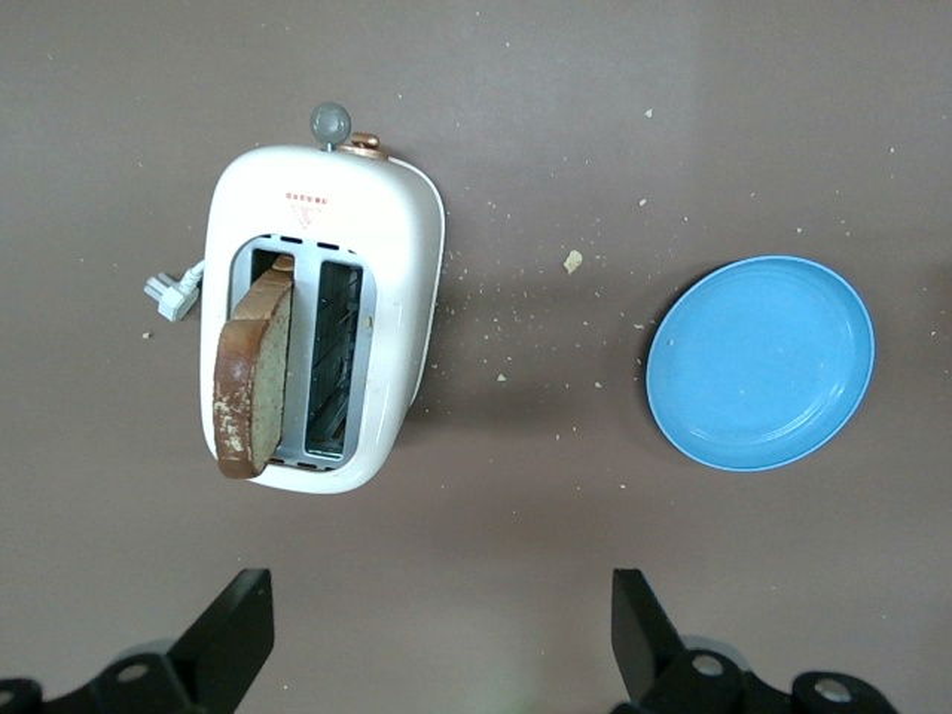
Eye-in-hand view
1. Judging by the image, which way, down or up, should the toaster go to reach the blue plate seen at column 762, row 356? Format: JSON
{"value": "down"}
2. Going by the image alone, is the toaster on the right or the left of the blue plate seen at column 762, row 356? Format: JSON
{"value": "left"}
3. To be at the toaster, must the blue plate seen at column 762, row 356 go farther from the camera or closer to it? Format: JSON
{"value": "closer"}
